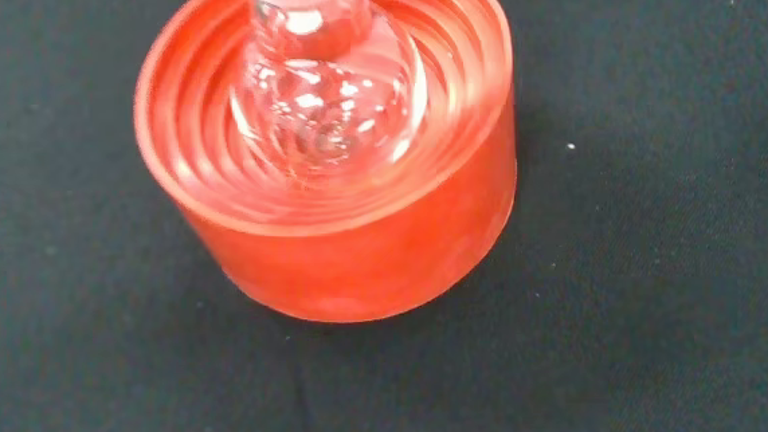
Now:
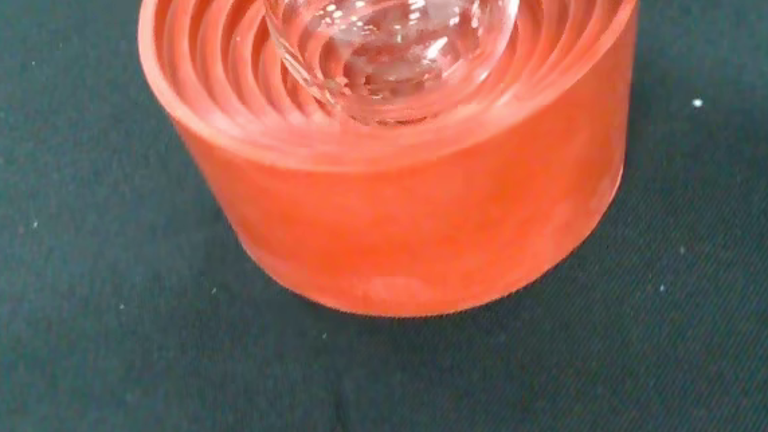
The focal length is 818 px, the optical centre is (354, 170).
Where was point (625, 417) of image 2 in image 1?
[507, 394]
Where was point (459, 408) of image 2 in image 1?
[388, 391]
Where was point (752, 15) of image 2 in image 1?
[618, 69]
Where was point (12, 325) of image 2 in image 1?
[39, 334]
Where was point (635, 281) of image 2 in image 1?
[519, 290]
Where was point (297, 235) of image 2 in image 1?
[264, 271]
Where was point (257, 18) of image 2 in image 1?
[226, 94]
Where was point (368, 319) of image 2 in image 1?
[320, 324]
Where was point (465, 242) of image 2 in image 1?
[388, 273]
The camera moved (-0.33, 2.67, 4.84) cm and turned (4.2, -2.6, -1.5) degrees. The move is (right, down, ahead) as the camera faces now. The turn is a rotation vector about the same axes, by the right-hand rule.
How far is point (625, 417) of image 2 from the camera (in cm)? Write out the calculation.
Match in image 1: (507, 394)
Lens distortion: small
With the camera's turn undone = (507, 394) rotated by (-4.2, 2.6, 1.5) degrees = (543, 467)
Shift in x = 543 − 625 = -82 px
Pixels from centre = 543 − 354 = 189 px
Depth = (focal length × move right − pixels from centre × move ahead) / shift = (818 × (-0.33) − 189 × 4.84) / (-82) = (-269.94 − 914.76) / (-82) = -1184.7 / (-82) = 14.4 cm
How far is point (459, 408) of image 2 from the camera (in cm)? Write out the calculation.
Match in image 1: (388, 391)
Lens distortion: small
With the camera's turn undone = (388, 391) rotated by (-4.2, 2.6, 1.5) degrees = (420, 459)
Shift in y = 459 − 408 = 51 px
Pixels from centre = 459 − 170 = 289 px
Depth = (focal length × move down − pixels from centre × move ahead) / shift = (818 × 2.67 − 289 × 4.84) / 51 = (2184.06 − 1398.76) / 51 = 785.3 / 51 = 15.4 cm
